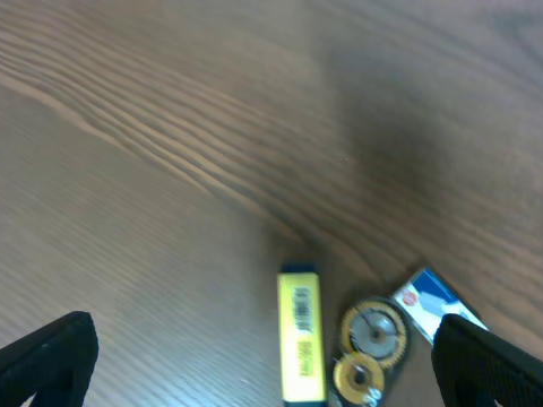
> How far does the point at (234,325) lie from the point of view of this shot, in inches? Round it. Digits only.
10
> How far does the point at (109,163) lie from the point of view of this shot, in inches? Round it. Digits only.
11
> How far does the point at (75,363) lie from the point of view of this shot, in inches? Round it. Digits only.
3
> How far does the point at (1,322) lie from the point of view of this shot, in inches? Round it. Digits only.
10
